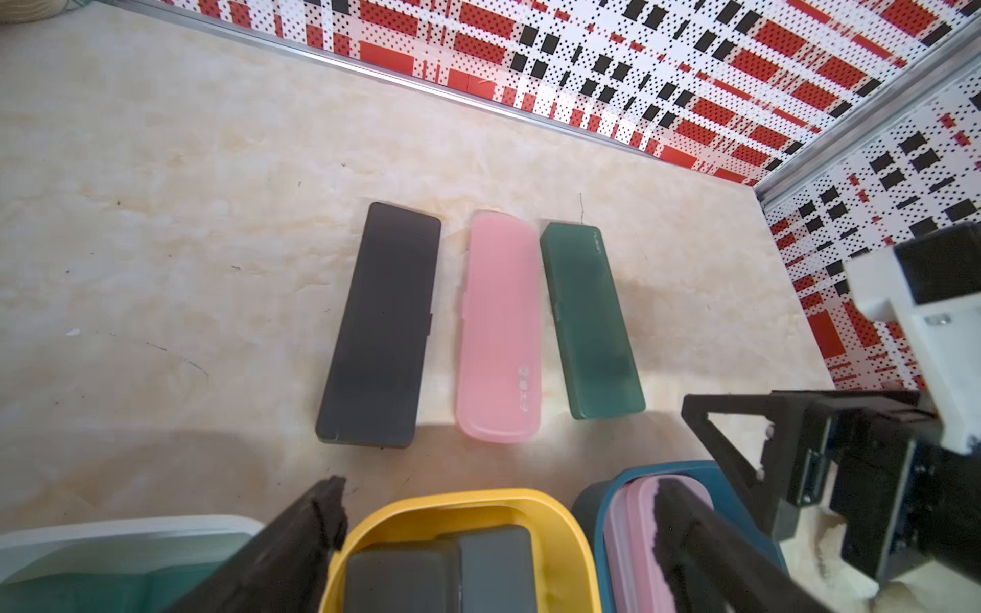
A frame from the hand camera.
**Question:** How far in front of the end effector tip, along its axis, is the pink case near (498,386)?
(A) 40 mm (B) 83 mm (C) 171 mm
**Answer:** (C)

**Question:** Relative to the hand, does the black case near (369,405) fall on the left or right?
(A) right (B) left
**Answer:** (B)

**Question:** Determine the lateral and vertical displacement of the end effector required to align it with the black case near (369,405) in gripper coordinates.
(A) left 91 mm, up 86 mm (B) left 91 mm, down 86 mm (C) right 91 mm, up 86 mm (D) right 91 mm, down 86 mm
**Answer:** (B)

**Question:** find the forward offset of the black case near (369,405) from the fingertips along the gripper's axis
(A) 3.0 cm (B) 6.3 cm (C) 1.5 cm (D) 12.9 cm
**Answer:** (D)

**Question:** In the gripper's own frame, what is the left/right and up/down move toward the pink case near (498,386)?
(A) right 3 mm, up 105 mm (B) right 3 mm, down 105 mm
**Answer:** (B)

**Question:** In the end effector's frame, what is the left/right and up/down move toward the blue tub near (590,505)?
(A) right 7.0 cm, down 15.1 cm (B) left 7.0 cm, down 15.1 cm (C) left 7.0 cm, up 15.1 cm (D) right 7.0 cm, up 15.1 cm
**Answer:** (A)

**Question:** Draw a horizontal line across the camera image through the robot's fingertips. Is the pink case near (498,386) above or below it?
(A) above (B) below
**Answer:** (A)

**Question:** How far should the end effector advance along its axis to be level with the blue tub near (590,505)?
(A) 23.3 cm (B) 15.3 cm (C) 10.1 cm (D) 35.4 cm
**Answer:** (C)

